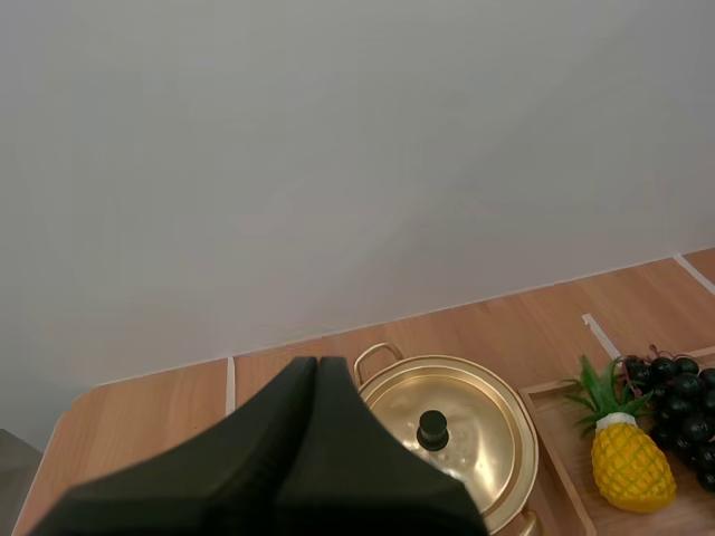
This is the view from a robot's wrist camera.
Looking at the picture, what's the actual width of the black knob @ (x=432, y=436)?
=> 2.4 centimeters
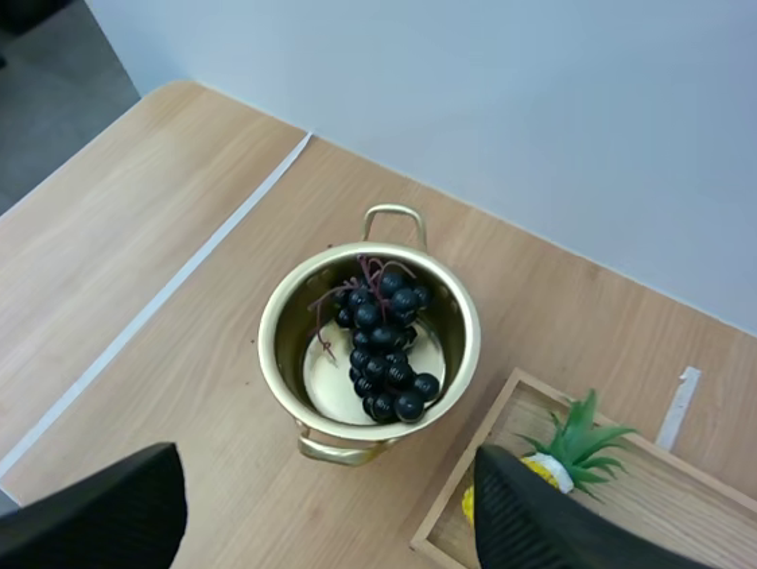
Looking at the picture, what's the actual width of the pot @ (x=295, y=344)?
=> 16.4 centimeters
